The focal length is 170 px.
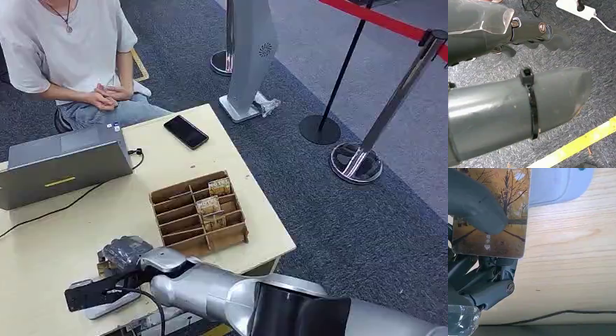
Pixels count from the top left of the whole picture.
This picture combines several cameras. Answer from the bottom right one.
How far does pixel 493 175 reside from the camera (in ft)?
0.35

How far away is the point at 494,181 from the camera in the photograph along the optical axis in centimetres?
10.9

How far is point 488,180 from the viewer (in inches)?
4.26

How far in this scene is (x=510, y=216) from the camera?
4.52 inches

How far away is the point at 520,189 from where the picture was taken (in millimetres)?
112

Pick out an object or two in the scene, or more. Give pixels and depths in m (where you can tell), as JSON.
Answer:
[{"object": "pale grey sensor", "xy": [560, 176]}, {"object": "card", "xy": [515, 200], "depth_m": 0.113}, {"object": "light wooden tabletop", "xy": [590, 255]}]

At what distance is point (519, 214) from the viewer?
0.379ft

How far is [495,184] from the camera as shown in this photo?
0.358 feet
